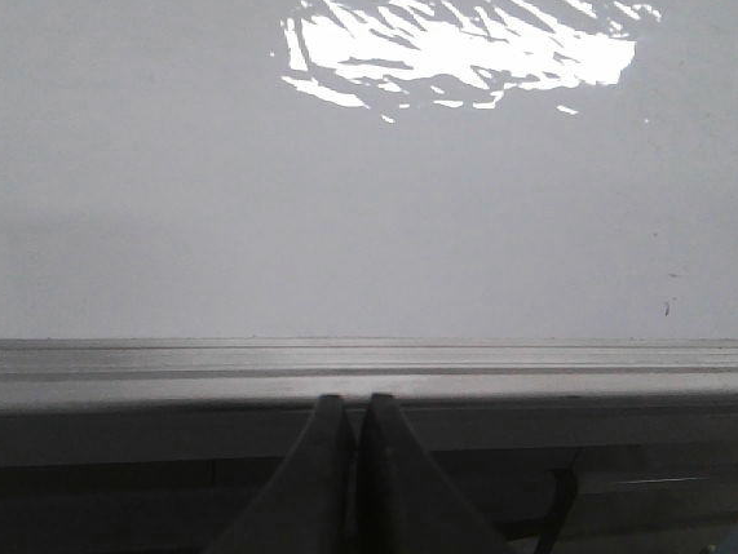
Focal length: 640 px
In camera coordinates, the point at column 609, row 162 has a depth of 0.22 meters.
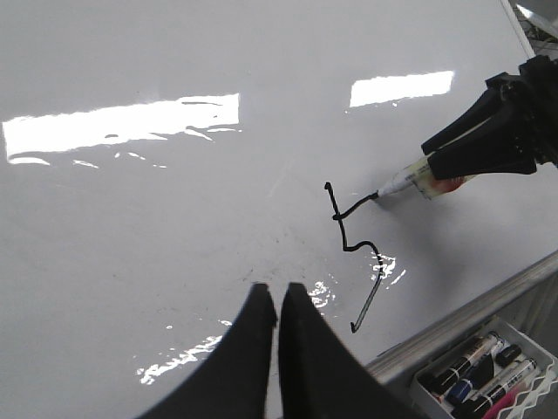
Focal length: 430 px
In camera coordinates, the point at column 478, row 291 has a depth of 0.41 meters.
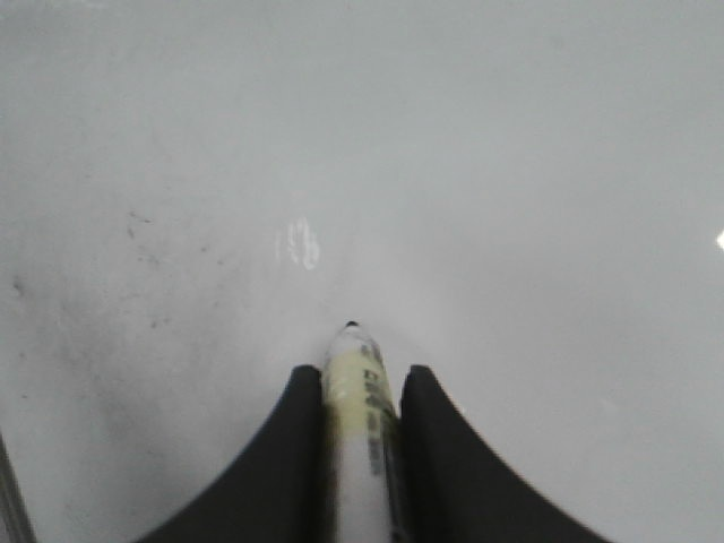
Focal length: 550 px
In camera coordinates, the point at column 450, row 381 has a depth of 0.17 meters.
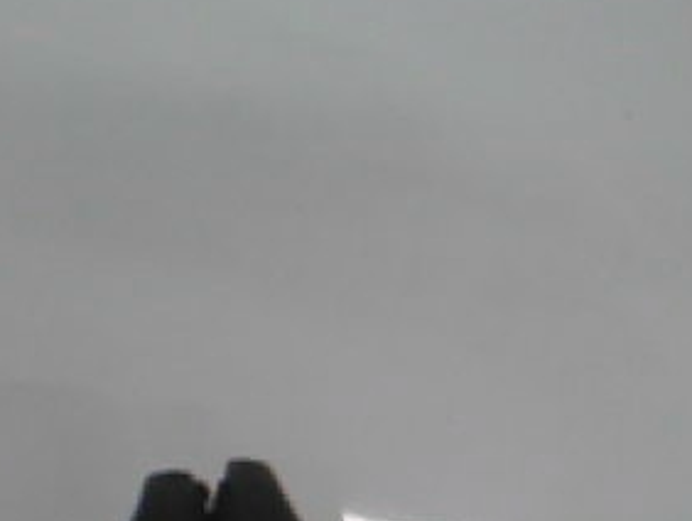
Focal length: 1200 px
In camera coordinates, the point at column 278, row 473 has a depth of 0.22 meters.
